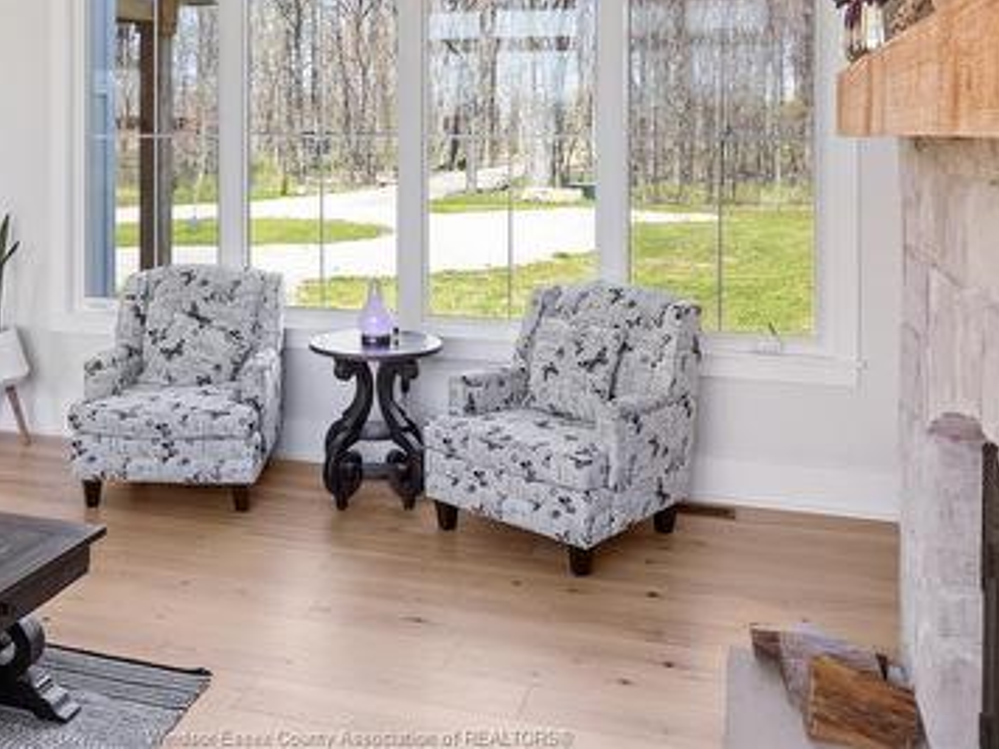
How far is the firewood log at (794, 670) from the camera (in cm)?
274.4
